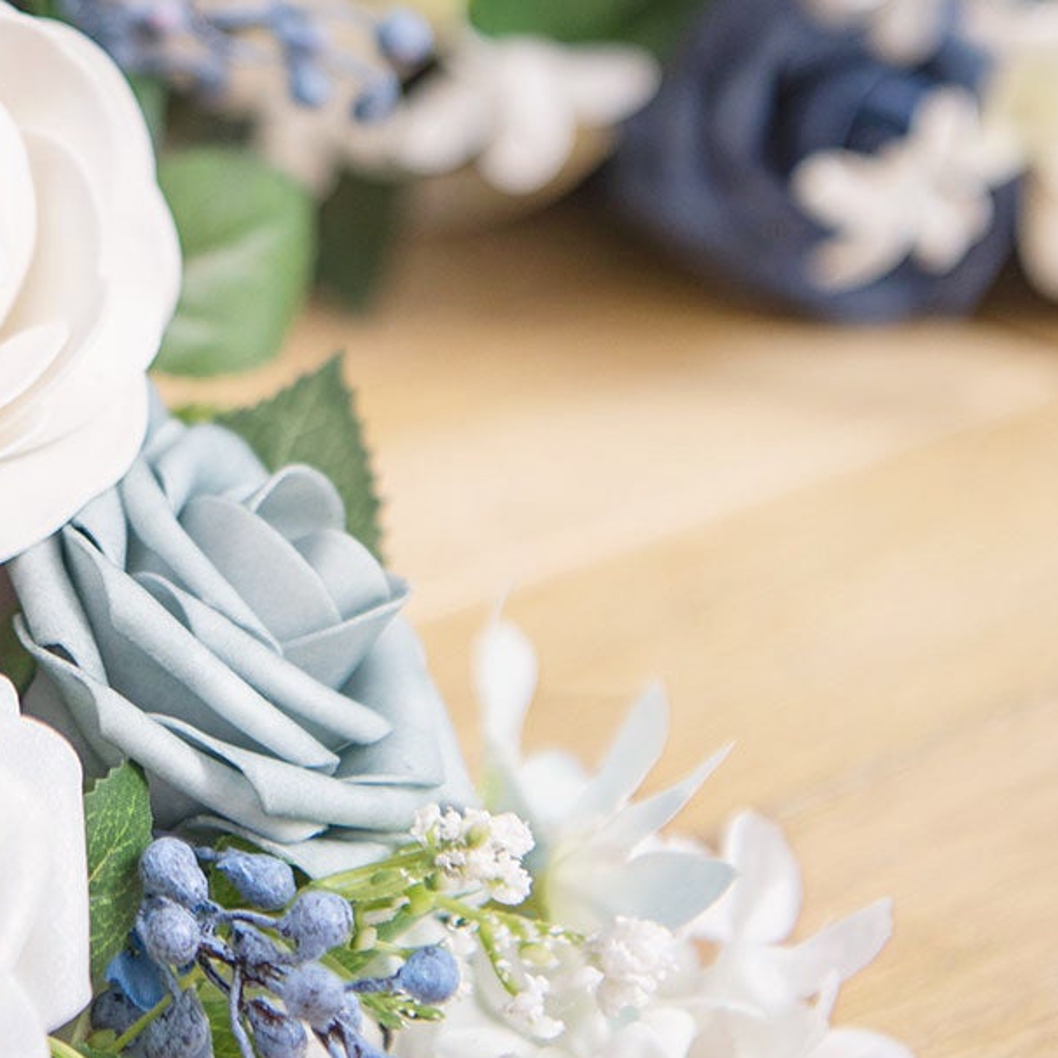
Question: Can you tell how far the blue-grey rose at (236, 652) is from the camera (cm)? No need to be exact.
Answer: Close to 59 cm.

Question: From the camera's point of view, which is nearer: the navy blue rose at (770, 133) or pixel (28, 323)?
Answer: It looks like pixel (28, 323) is nearer.

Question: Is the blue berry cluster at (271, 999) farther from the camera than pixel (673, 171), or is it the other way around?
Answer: My answer is pixel (673, 171).

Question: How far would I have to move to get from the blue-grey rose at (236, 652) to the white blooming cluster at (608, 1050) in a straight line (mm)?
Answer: Just about 68 mm.

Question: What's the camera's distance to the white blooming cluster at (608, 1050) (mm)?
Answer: Maybe 582 mm.

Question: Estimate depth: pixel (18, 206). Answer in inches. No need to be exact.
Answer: The camera is 24 in from pixel (18, 206).

